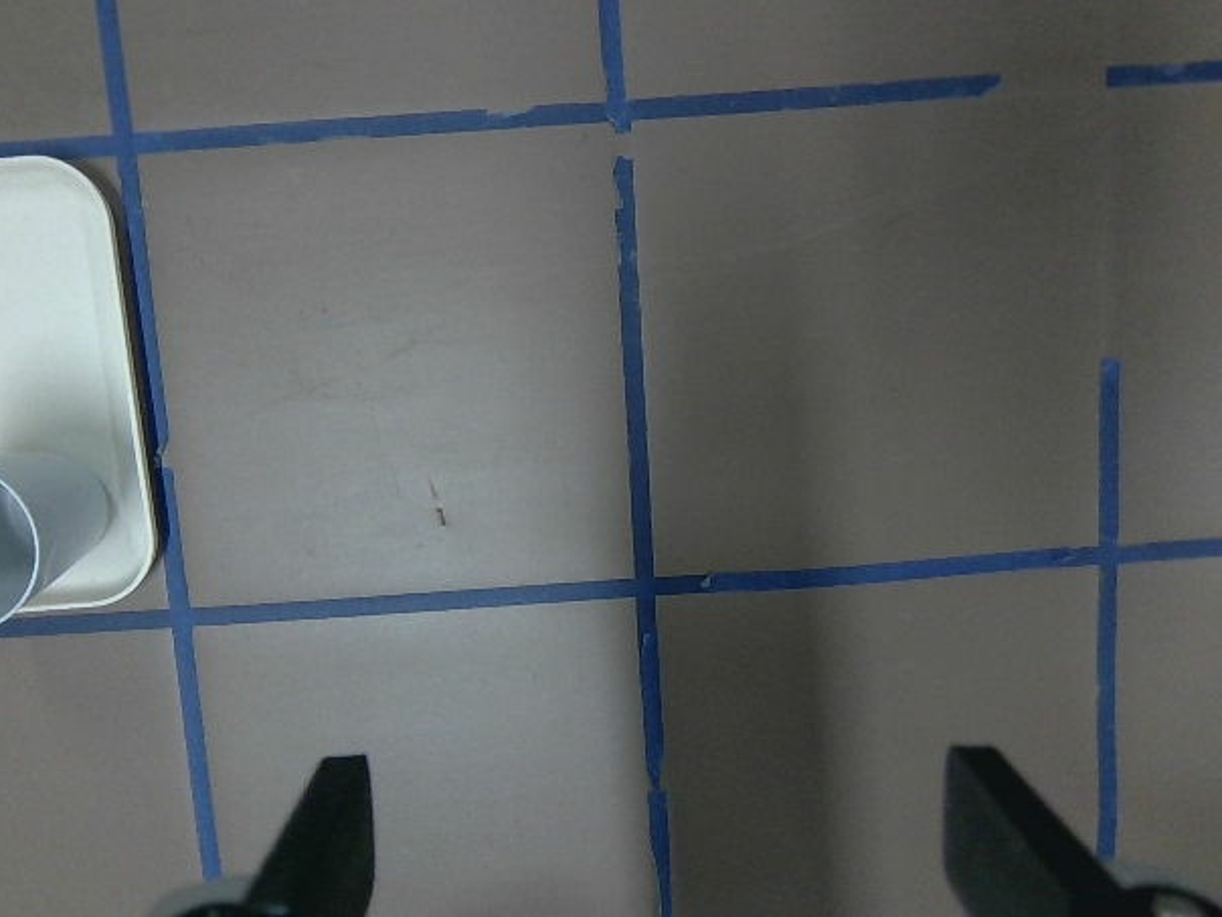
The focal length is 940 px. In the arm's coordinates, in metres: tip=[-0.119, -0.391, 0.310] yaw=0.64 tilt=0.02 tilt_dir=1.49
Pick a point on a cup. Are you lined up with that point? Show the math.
Cup: pixel (11, 547)
Spot straight below the gripper: (600, 486)
Error right in the picture ≈ -0.293 m
Error up in the picture ≈ -0.021 m
Picture right, in the arm's axes = (cos(yaw), sin(yaw)) = (cos(0.64), sin(0.64)) = (0.802, 0.597)
Picture up, in the arm's axes = (-sin(yaw), cos(yaw)) = (-0.597, 0.802)
Move = error right × picture right + error up × picture up = -0.293 × (0.802, 0.597) + (-0.021) × (-0.597, 0.802) = (-0.222, -0.192) m
Goal = tip + move = (-0.119, -0.391) + (-0.222, -0.192) = (-0.341, -0.583) m
Distance to move = √((-0.222)² + (-0.192)²) = 0.294 m
Lined up (within 0.02 m)? 0.294 ≥ 0.02, so no
